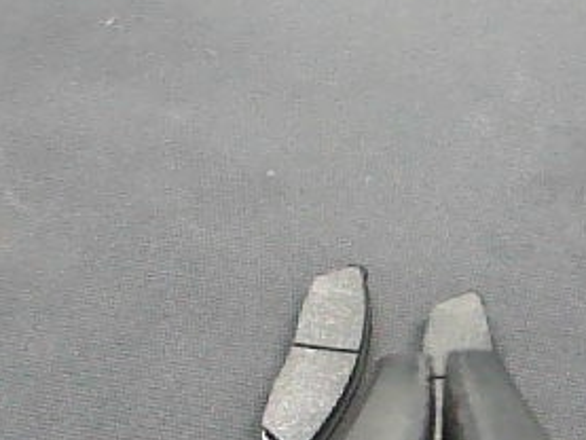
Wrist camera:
- sensor-to-point at (168, 94) distance: 64.7 centimetres
- depth at the point at (481, 405): 10.6 centimetres
- larger camera distance the point at (119, 41) or the point at (267, 307): the point at (119, 41)
- the point at (352, 362) observed depth: 49.4 centimetres
- the point at (113, 244) depth estimate: 57.6 centimetres
- the point at (225, 375) camera range: 51.5 centimetres
